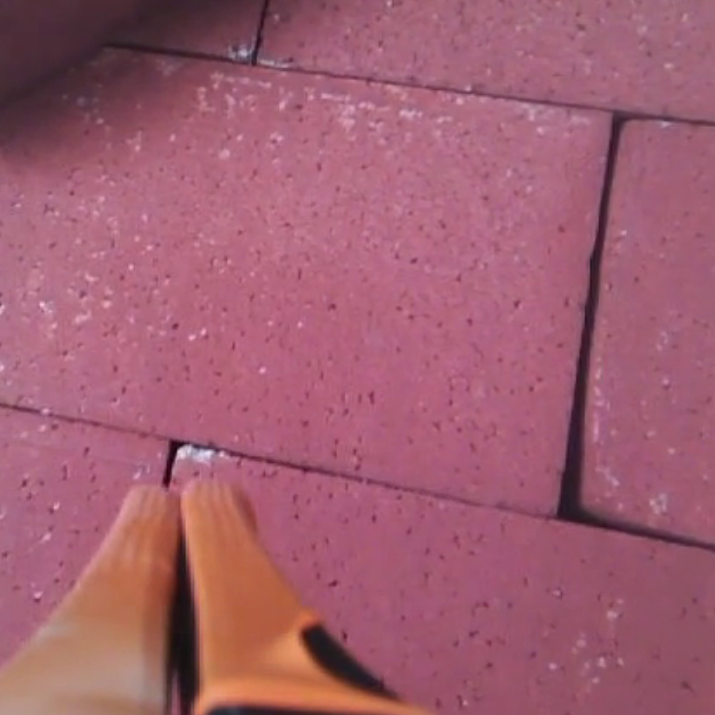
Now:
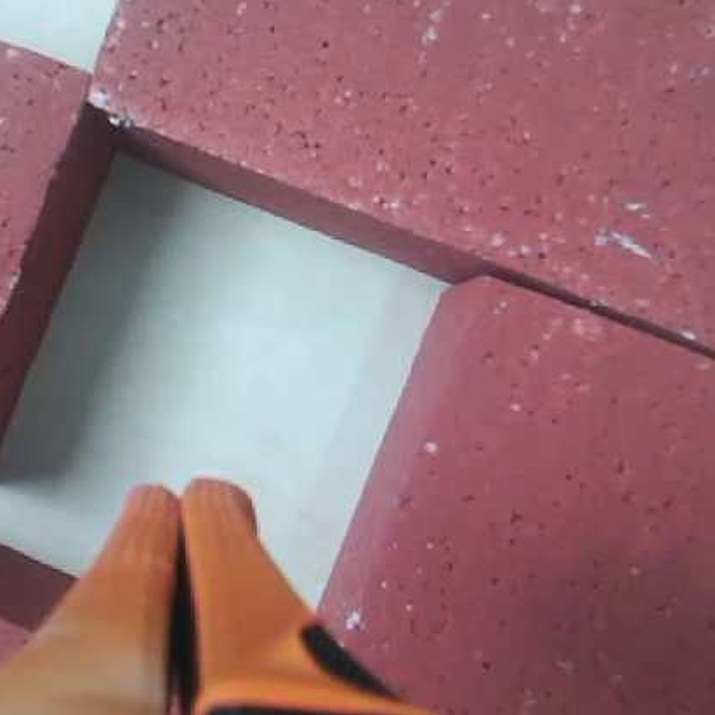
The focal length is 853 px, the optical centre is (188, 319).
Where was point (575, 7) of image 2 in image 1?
out of view
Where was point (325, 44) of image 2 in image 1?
out of view
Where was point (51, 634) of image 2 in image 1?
on the gripper
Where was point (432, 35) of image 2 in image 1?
out of view
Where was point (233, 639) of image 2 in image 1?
on the gripper
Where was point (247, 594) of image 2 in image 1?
on the gripper
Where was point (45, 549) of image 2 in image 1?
out of view
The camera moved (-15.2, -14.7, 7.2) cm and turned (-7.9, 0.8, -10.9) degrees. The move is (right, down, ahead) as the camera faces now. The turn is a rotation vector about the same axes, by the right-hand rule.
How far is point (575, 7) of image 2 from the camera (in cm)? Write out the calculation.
In image 1: out of view, so can't triangulate
Depth by eye ≈ 20.0 cm
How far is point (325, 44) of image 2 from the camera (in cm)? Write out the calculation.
In image 1: out of view, so can't triangulate
Depth by eye ≈ 20.7 cm
